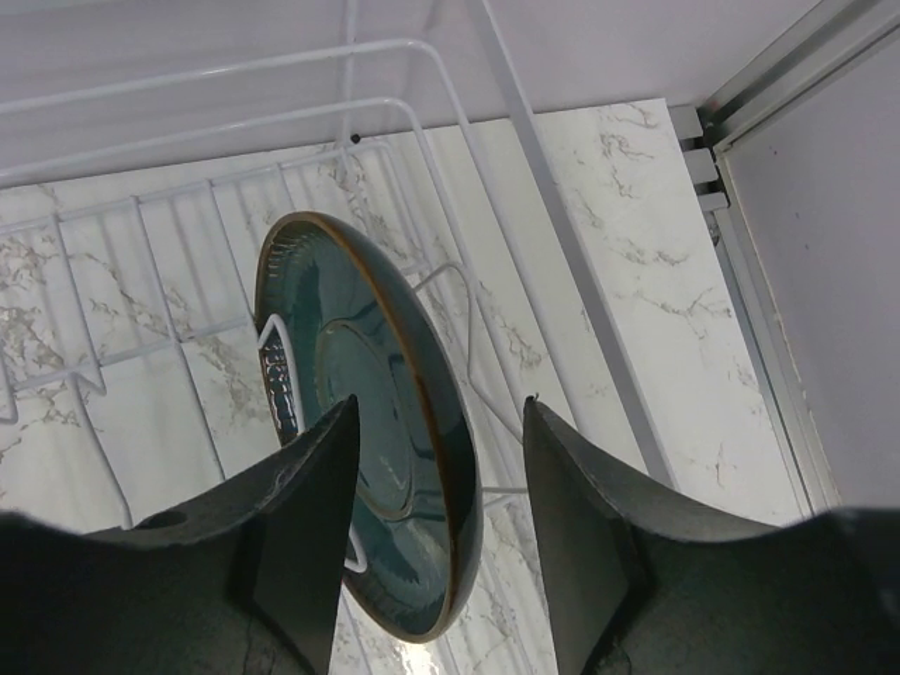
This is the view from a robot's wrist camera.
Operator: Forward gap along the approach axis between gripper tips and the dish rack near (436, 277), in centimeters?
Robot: Around 12 centimeters
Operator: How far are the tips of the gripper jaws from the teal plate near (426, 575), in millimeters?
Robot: Around 49 millimeters
